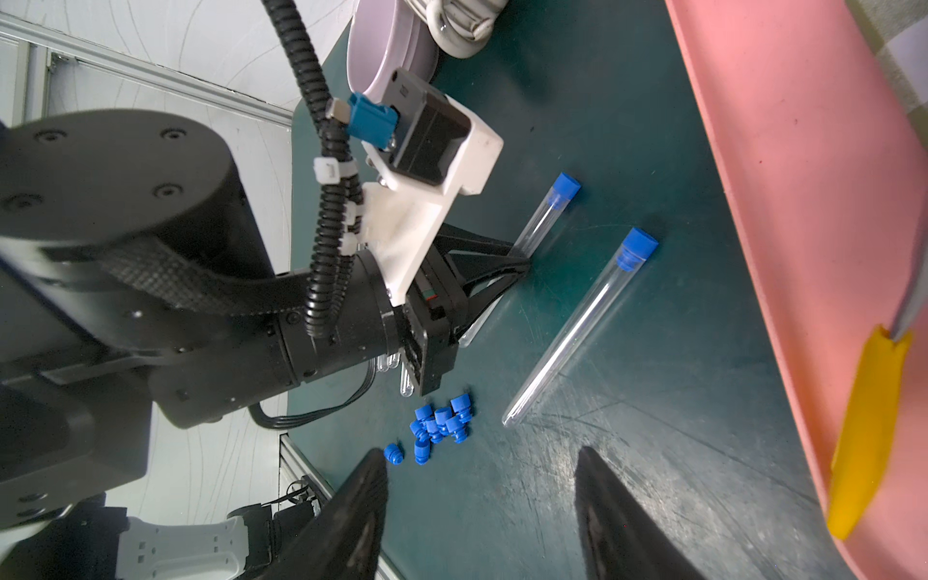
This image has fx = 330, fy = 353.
Q: how far ahead along the gripper direction is the blue stopper at (639, 244)
I need it in cm.
A: ~10.7 cm
Q: Next target the pink tray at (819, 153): what gripper-frame move gets the fingertips there (cm)?
A: Right by 14.1 cm, up by 7.2 cm, forward by 8.1 cm
Q: To aim at the blue stopper at (639, 244), where should the TCP go, across and up or down (cm)?
A: Right by 8.9 cm, up by 2.5 cm
